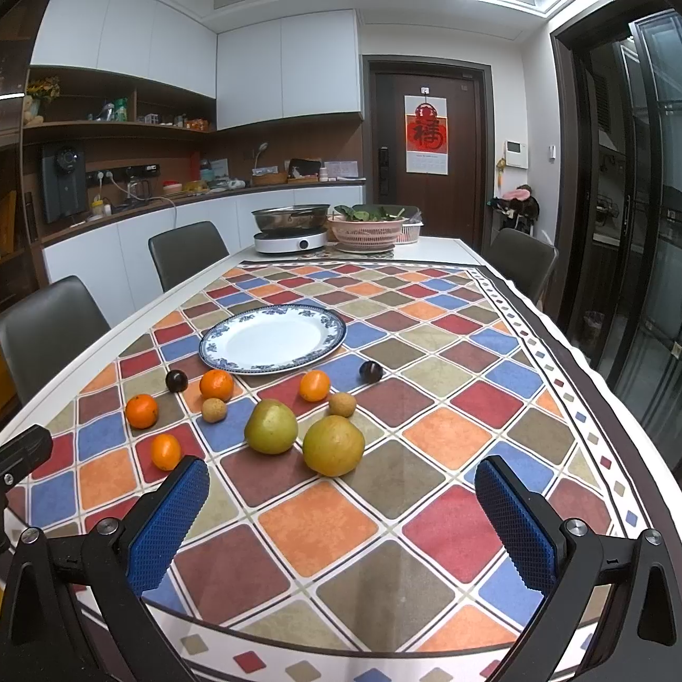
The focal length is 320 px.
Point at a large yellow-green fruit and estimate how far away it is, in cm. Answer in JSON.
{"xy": [332, 444], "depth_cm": 24.2}
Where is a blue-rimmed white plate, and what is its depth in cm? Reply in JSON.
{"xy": [272, 339], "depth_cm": 47.3}
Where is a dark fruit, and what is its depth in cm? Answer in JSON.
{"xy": [175, 380], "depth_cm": 35.7}
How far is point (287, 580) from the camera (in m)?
0.178
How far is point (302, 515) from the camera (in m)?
0.226
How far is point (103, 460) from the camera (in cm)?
26.1
